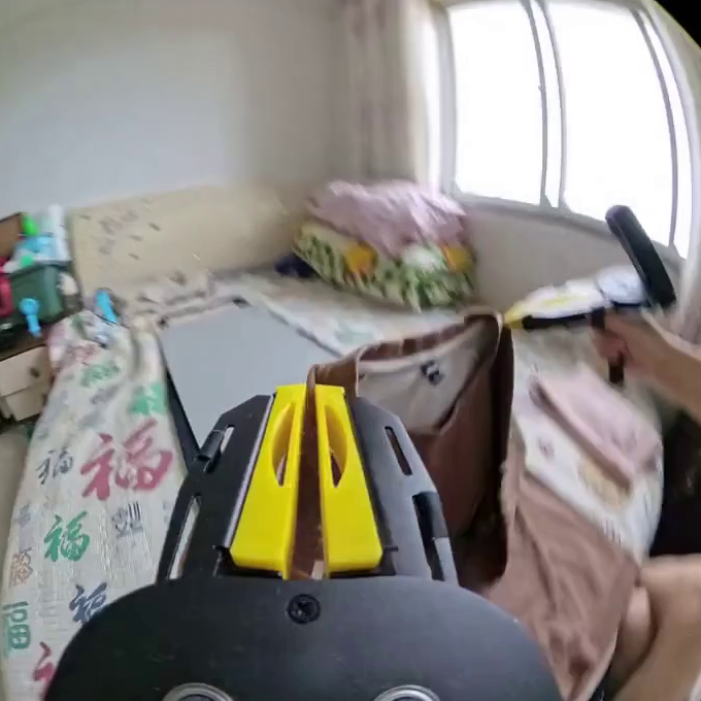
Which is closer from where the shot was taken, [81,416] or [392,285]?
[81,416]

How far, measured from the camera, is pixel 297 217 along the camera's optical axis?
250.4 centimetres

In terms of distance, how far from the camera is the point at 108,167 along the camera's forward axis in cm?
141.8

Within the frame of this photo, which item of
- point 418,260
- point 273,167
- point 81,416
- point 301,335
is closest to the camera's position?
point 81,416

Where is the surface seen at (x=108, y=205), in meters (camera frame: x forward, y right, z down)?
(1.510, -1.707, -1.136)

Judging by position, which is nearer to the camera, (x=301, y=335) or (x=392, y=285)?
(x=301, y=335)

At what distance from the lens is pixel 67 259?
1.39 meters

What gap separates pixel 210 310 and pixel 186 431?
99.3 centimetres

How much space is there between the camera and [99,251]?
5.110ft

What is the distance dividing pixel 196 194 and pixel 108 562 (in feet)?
7.88

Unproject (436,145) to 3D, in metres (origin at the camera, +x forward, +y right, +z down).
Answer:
(1.900, 0.696, -1.569)

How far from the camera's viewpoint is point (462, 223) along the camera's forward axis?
1.78m

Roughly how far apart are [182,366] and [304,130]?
246.2 cm

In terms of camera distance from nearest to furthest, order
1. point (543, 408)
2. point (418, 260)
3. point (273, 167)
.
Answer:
point (543, 408)
point (418, 260)
point (273, 167)

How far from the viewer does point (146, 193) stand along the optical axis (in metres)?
1.68

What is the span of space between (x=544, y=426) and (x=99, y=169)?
2974 mm

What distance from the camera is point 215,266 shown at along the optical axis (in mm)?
2183

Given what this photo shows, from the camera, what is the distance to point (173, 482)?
0.54 m

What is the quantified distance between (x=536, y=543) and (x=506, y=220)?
6.003 feet

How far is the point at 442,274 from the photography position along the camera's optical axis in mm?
1691

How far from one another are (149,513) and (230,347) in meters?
0.76

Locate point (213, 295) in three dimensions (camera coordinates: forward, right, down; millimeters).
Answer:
(1750, -881, -379)

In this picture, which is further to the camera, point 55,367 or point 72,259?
point 72,259
